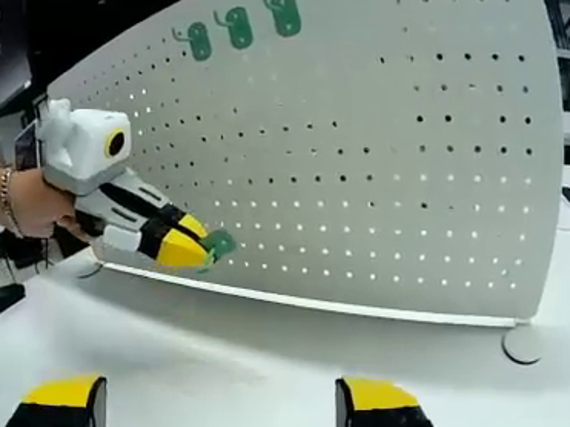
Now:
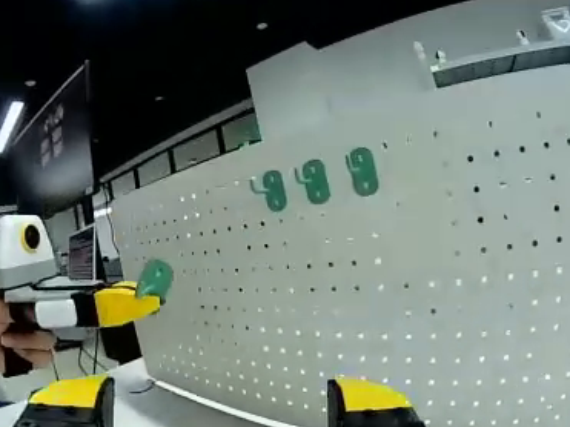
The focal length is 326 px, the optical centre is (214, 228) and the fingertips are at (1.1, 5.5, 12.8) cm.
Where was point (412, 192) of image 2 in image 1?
[337, 39]
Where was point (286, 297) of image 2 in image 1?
[216, 150]
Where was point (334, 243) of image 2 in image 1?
[259, 86]
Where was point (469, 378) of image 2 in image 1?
[412, 252]
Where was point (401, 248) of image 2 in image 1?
[330, 100]
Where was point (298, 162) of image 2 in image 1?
[221, 9]
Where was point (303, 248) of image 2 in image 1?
[229, 94]
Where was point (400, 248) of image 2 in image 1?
[328, 100]
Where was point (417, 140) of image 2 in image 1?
out of view
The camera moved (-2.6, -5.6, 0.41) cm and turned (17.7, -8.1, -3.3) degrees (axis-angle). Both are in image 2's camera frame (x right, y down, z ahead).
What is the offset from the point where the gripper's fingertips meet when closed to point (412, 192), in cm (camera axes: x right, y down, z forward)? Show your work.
In image 1: (337, 39)
Lens distortion: too large to triangulate
Depth by eye ≈ 24.7 cm
Right of the camera ≈ 17.4 cm
Down from the camera ≈ -3.1 cm
From the fingertips = (right, down, depth) − fingertips = (17.4, -3.1, 24.7) − (1.1, 5.5, 12.8) = (16.3, -8.6, 11.9) cm
If I closed now, would that point be between the fingertips? no
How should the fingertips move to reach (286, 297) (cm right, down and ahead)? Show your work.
In image 1: (216, 150)
Lens distortion: too large to triangulate
Depth by eye ≈ 35.7 cm
Right of the camera ≈ 8.1 cm
Down from the camera ≈ 7.8 cm
From the fingertips = (right, down, depth) − fingertips = (8.1, 7.8, 35.7) − (1.1, 5.5, 12.8) = (7.0, 2.3, 22.9) cm
If I closed now, would that point be between the fingertips? no
